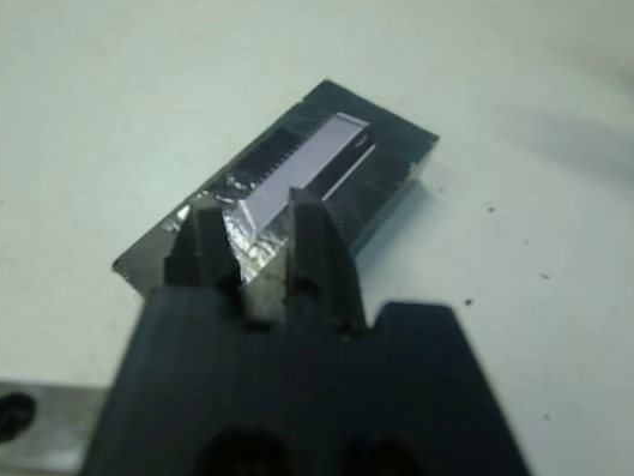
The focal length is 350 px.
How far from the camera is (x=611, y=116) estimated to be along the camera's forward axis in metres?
0.170

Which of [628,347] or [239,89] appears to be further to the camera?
[239,89]

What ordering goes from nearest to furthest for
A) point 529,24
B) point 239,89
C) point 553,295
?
point 553,295 → point 239,89 → point 529,24

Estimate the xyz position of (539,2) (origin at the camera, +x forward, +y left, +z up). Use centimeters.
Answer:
(20.6, -12.5, 13.2)

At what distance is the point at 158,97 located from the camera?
0.151 meters

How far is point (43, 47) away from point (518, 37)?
9.45 inches

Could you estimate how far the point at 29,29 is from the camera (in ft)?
0.537

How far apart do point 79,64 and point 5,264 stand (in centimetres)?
10.2

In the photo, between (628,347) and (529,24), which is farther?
(529,24)

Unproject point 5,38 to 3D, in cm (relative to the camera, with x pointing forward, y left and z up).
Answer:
(15.9, 15.8, 10.1)

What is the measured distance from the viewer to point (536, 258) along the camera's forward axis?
0.439 ft

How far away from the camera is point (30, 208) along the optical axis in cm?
12.2

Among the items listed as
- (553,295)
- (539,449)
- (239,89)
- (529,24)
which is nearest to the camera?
(539,449)

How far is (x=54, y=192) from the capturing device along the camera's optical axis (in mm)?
126

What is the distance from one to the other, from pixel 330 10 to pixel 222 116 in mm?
92

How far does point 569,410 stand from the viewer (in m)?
0.112

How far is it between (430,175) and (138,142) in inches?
4.72

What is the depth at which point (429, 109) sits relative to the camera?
0.161 meters

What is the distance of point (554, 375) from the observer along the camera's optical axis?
117 millimetres

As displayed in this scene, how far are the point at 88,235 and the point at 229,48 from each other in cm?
11.2

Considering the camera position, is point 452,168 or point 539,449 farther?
point 452,168

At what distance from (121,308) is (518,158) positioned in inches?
6.39

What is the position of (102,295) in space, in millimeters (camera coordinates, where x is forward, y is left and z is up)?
(112, 72, -19)
